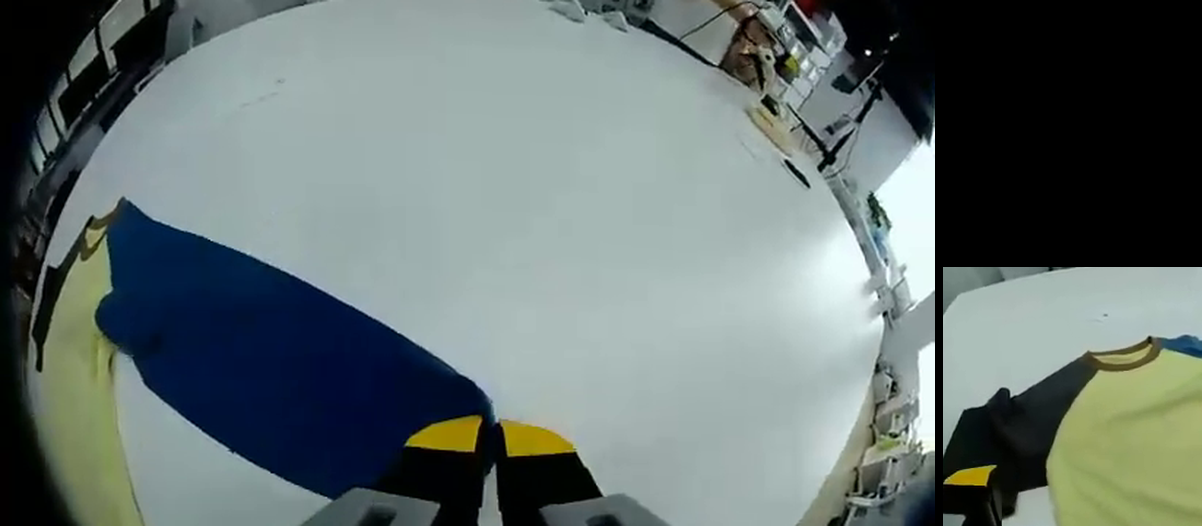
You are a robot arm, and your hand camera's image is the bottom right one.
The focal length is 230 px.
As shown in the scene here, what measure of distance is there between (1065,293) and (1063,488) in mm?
593

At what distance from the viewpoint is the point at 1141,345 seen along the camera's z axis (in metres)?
0.381

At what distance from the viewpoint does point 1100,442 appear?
253 mm

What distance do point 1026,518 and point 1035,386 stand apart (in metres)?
0.193

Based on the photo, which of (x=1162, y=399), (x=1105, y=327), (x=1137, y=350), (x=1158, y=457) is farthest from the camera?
(x=1105, y=327)

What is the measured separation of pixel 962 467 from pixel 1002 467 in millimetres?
52

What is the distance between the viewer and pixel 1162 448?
231 millimetres

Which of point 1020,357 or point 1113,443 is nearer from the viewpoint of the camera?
point 1113,443

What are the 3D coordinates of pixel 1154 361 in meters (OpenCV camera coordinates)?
(0.127, -0.054, 0.342)

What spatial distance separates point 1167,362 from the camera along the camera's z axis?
0.334 metres

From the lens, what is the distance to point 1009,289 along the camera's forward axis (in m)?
0.791

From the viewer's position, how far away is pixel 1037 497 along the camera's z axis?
0.714ft

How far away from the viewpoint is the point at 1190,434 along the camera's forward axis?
23.5 cm

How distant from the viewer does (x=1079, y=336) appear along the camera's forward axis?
1.451 feet

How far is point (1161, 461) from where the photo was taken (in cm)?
22.1

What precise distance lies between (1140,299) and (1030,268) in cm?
218.2

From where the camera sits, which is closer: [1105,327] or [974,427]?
[974,427]

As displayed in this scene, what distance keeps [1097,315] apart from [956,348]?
1.115 feet

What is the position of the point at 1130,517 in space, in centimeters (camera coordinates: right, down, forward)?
(4.5, 11.2, 18.6)

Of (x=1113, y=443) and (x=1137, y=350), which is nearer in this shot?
(x=1113, y=443)

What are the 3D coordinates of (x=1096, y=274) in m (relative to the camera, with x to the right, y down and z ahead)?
(0.077, -0.477, 0.818)

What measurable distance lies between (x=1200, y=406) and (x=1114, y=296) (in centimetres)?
44.2

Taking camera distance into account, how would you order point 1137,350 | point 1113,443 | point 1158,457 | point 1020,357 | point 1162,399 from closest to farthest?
point 1158,457 < point 1113,443 < point 1162,399 < point 1137,350 < point 1020,357
